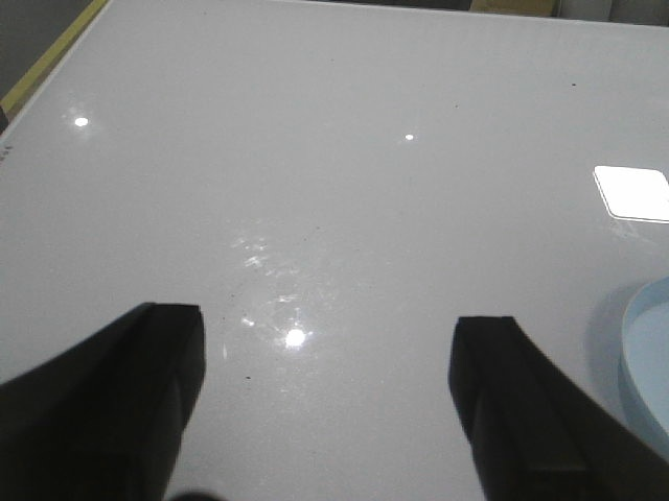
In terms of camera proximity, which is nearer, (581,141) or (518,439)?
(518,439)

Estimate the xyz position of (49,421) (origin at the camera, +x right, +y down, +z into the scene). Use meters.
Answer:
(-0.039, 0.026, 0.070)

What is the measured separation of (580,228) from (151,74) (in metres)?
0.504

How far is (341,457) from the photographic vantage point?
325 millimetres

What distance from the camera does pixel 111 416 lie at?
7.6 centimetres

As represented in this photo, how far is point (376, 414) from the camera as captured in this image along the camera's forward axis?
345 millimetres

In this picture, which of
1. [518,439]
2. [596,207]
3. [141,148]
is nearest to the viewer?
[518,439]

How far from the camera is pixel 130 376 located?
0.279 ft

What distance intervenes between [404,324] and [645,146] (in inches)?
14.41

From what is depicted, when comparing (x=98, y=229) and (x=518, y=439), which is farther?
(x=98, y=229)

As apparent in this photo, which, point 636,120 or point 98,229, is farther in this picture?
point 636,120

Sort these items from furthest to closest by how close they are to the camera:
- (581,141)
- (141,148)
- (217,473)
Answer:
(581,141) > (141,148) > (217,473)

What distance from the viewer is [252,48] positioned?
0.672 meters

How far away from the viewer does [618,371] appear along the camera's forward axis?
372 mm

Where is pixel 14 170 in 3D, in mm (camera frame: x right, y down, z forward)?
(-306, -54, 492)

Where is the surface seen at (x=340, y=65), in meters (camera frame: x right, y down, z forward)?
(0.006, -0.206, 0.652)

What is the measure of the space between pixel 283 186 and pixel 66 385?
0.421m

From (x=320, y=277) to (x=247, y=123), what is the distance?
0.224 metres

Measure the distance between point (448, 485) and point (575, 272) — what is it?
8.43 inches

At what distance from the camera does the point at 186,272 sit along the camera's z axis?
0.418m

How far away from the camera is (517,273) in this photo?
1.414 ft

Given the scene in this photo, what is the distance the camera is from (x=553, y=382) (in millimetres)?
87

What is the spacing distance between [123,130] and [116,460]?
52.6 centimetres
